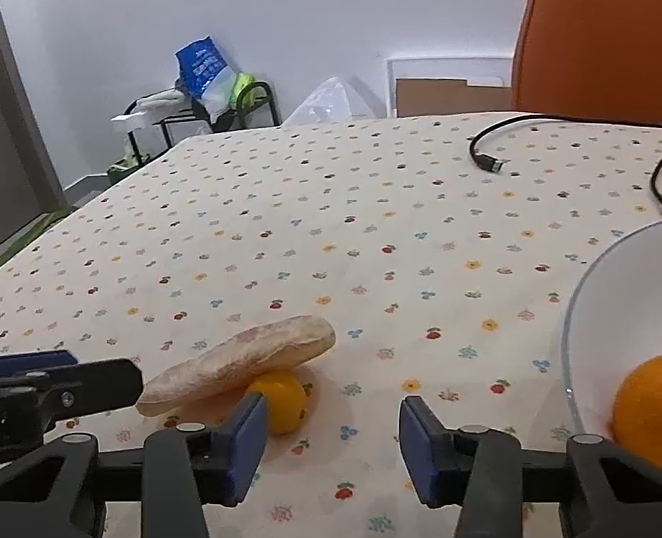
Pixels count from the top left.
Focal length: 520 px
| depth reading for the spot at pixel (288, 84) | 72.7 in. |
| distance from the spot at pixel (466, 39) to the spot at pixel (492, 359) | 60.4 in. |
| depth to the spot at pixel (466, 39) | 58.9 in. |
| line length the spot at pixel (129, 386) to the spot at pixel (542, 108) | 16.8 in. |
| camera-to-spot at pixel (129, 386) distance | 7.3 in. |
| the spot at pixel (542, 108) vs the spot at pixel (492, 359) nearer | The spot at pixel (492, 359). |
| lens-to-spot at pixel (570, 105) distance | 17.8 in. |
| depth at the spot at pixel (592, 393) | 5.9 in. |
